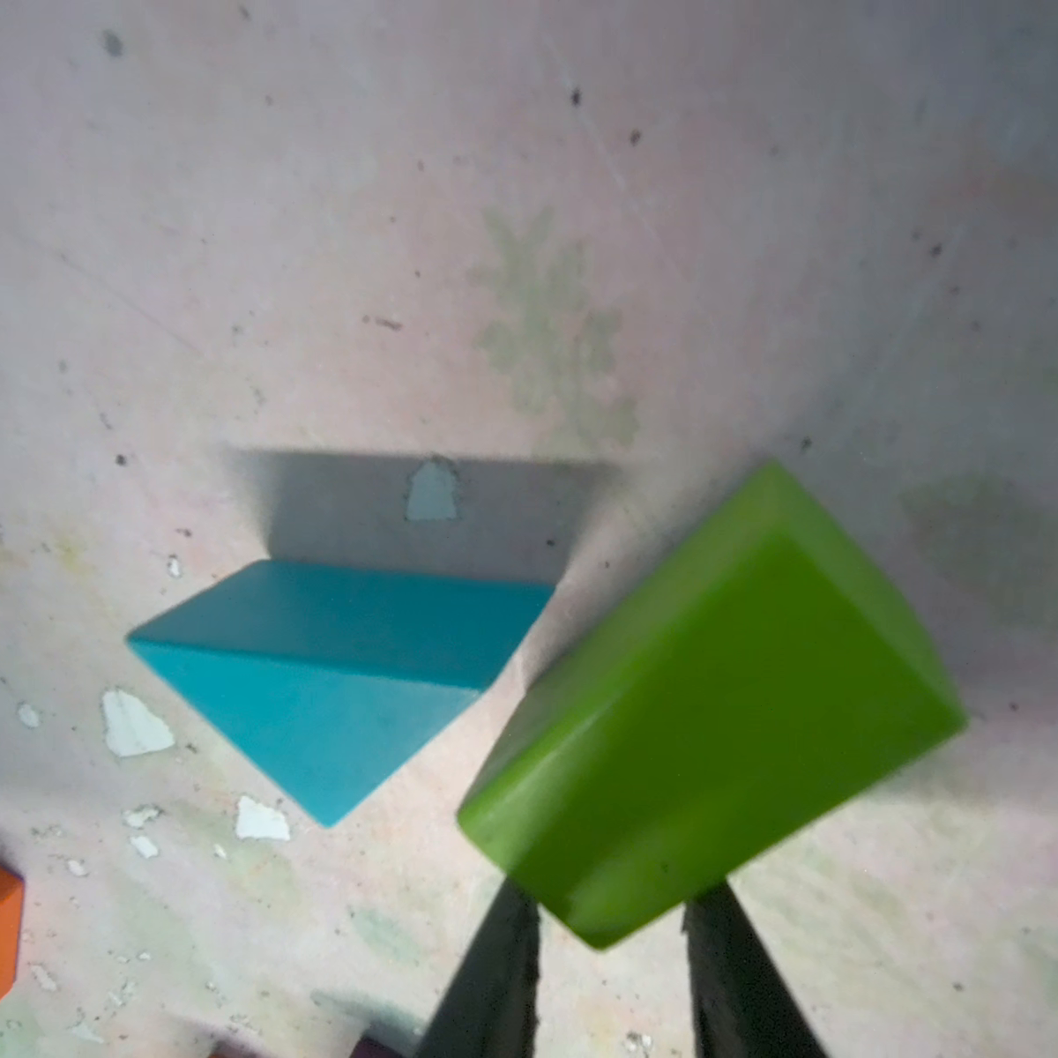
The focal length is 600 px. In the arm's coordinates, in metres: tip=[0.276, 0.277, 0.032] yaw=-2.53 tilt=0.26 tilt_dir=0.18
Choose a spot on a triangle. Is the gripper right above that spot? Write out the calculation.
Triangle: pixel (333, 679)
Spot straight below the gripper: (598, 879)
Offset right in the picture ~ -0.034 m
Offset up in the picture ~ 0.036 m
Picture right, in the arm's axes = (cos(yaw), sin(yaw)) = (cos(-2.53), sin(-2.53)) = (-0.819, -0.574)
Picture up, in the arm's axes = (-sin(yaw), cos(yaw)) = (0.574, -0.819)
Move = offset right * picture right + offset up * picture up = -0.034 * (-0.819, -0.574) + 0.036 * (0.574, -0.819) = (0.049, -0.010) m
Goal = tip + move = (0.276, 0.277) + (0.049, -0.010) = (0.325, 0.267) m
Distance to move = sqrt(0.049**2 + (-0.010)**2) = 0.050 m
Lined up (within 0.02 m)? 0.050 >= 0.02, so no
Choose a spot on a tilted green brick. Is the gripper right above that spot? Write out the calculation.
Tilted green brick: pixel (717, 706)
Spot straight below the gripper: (598, 879)
Offset right in the picture ~ 0.016 m
Offset up in the picture ~ 0.040 m
Picture right, in the arm's axes = (cos(yaw), sin(yaw)) = (cos(-2.53), sin(-2.53)) = (-0.819, -0.574)
Picture up, in the arm's axes = (-sin(yaw), cos(yaw)) = (0.574, -0.819)
Move = offset right * picture right + offset up * picture up = 0.016 * (-0.819, -0.574) + 0.040 * (0.574, -0.819) = (0.010, -0.042) m
Goal = tip + move = (0.276, 0.277) + (0.010, -0.042) = (0.286, 0.235) m
Distance to move = sqrt(0.010**2 + (-0.042)**2) = 0.043 m
Lined up (within 0.02 m)? 0.043 >= 0.02, so no
